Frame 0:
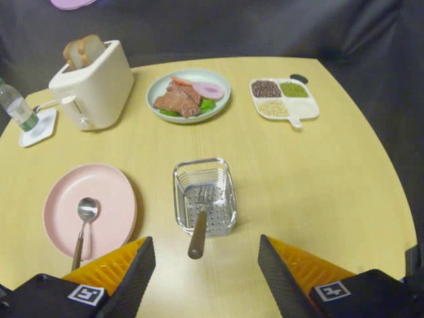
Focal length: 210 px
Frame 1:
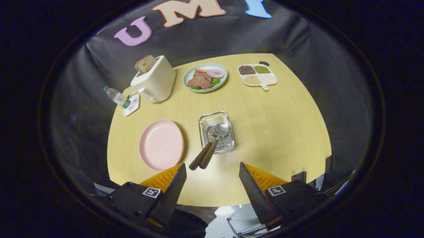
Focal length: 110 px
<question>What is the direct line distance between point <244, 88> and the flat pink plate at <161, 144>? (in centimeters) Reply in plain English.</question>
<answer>The estimated distance from the flat pink plate at <161, 144> to point <244, 88> is 40.4 centimeters.</answer>
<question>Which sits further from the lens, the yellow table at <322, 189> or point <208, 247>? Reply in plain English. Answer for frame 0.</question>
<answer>Of point <208, 247> and the yellow table at <322, 189>, the more distant from the viewpoint is the yellow table at <322, 189>.</answer>
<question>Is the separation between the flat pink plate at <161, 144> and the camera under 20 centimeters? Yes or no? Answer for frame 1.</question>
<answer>No</answer>
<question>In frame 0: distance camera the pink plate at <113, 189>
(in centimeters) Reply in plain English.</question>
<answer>The pink plate at <113, 189> appears at a camera distance of 36.2 centimeters.</answer>
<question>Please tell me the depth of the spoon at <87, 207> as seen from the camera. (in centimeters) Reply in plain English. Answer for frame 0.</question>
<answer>The range from the camera to the spoon at <87, 207> is 33.4 centimeters.</answer>
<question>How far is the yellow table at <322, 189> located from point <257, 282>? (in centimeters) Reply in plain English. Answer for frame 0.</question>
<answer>The direct distance between the yellow table at <322, 189> and point <257, 282> works out to 22.0 centimeters.</answer>
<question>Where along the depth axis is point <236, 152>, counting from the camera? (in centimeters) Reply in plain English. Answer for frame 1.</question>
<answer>Looking through the camera, point <236, 152> is about 30.6 centimeters away.</answer>
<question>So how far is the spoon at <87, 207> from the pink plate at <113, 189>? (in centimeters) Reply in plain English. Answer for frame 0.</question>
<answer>Straight-line distance, the spoon at <87, 207> to the pink plate at <113, 189>: 6.5 centimeters.</answer>
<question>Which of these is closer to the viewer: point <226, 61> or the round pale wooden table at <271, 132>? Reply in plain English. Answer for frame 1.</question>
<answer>Checking point <226, 61> against the round pale wooden table at <271, 132>, the one with less depth is the round pale wooden table at <271, 132>.</answer>
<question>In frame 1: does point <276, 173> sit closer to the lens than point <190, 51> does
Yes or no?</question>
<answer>Yes</answer>
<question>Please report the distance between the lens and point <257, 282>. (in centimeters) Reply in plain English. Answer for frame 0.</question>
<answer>The range from the camera to point <257, 282> is 26.6 centimeters.</answer>
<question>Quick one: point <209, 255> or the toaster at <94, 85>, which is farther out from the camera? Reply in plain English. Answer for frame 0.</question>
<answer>Depth comparison of the toaster at <94, 85> and point <209, 255>: the farther is the toaster at <94, 85>.</answer>
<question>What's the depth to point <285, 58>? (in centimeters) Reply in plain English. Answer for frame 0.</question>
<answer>From the lens, point <285, 58> is about 63.1 centimeters away.</answer>
